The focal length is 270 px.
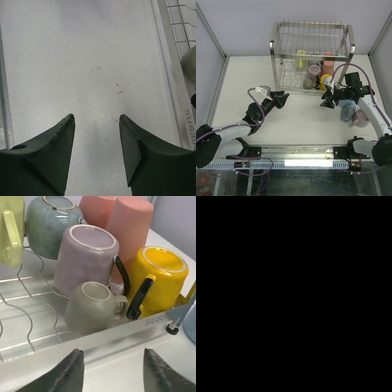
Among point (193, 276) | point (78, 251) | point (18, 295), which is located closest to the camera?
point (78, 251)

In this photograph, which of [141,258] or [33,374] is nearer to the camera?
[33,374]

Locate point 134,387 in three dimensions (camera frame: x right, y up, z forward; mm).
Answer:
(52, -132, 369)

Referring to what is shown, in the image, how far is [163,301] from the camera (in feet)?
1.312

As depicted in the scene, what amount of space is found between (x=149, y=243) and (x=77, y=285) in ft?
1.551

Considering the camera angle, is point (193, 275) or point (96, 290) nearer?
point (96, 290)

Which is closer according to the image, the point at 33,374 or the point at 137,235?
the point at 33,374

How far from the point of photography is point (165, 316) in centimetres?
41.5

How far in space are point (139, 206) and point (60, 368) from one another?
35.6 cm

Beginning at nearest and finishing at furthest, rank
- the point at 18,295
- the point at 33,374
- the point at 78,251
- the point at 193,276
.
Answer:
the point at 33,374 < the point at 78,251 < the point at 18,295 < the point at 193,276

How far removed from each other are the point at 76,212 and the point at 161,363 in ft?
1.254

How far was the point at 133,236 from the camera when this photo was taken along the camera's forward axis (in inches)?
16.96

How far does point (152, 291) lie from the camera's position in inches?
15.28

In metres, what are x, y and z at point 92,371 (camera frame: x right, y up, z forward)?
(-0.007, -0.109, 0.373)

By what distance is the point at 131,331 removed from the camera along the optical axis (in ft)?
1.243

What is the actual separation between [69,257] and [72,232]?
38 mm

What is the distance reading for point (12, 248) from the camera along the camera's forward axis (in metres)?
0.386

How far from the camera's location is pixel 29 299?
45.5 centimetres

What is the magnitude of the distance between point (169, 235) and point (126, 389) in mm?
619

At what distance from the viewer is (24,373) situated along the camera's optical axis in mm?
343

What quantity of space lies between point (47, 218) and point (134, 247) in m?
0.142

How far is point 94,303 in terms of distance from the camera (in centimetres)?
33.7

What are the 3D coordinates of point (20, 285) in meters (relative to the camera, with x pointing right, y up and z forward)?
(-0.133, 0.014, 0.477)
